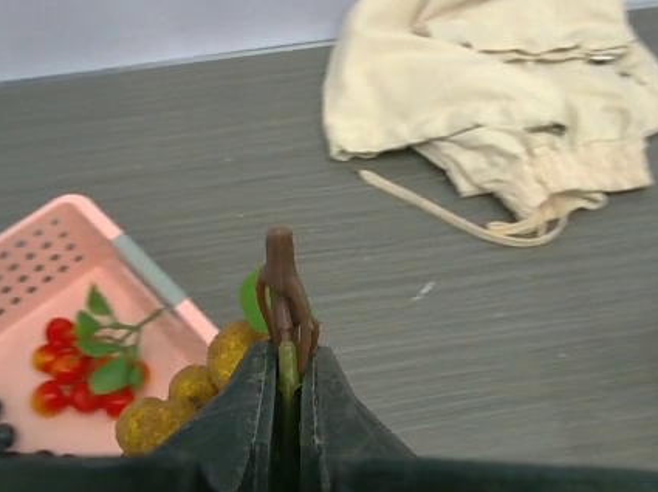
**Question:** What's farther from the viewpoint: the spot at pixel <2, 274> or the spot at pixel <301, 254>? Answer in JSON.
**Answer:** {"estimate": "spot at pixel <301, 254>"}

**Question:** Which one is more in the foreground, the spot at pixel <502, 418> or the spot at pixel <355, 19>? Answer in JSON.
**Answer:** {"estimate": "spot at pixel <502, 418>"}

**Question:** Q: distance between the spot at pixel <502, 418> and the spot at pixel <119, 304>, in centimetres? Answer in JSON.
**Answer:** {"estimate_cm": 31.1}

